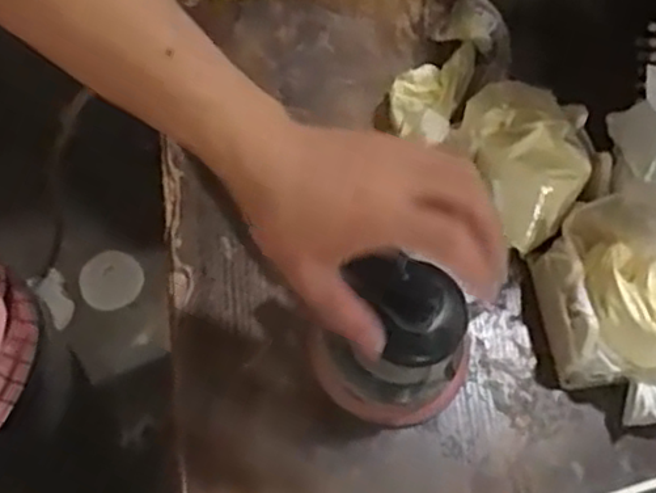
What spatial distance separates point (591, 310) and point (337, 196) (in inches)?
9.61

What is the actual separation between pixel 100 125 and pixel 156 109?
47.61 inches

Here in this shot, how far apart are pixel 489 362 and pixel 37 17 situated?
0.389m

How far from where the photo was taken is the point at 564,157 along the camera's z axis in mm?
616

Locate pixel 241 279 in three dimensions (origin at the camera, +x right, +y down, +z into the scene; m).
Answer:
(-0.064, 0.025, 0.611)

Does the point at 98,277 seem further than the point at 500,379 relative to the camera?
Yes

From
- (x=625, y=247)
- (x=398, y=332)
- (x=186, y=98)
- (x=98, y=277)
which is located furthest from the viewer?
(x=98, y=277)

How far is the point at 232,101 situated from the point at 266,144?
31mm

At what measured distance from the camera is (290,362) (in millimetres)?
595

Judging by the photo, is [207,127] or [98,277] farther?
[98,277]

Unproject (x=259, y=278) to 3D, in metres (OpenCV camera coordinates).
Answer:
(-0.051, 0.024, 0.615)

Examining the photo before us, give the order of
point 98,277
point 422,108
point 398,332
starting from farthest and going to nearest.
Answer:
point 98,277 → point 422,108 → point 398,332

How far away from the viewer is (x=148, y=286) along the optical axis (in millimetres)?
1570

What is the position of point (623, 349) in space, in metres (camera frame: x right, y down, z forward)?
(0.209, 0.073, 0.590)

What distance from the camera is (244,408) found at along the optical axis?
0.576 m

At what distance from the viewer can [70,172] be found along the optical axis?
1597 mm

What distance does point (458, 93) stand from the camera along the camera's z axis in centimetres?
69.3

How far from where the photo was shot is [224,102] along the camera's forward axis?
1.479 feet

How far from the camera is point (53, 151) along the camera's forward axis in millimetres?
1587

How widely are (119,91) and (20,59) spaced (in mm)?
1203

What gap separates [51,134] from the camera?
1.580 meters

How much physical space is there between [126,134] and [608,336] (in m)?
1.210

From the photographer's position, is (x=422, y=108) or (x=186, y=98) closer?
(x=186, y=98)
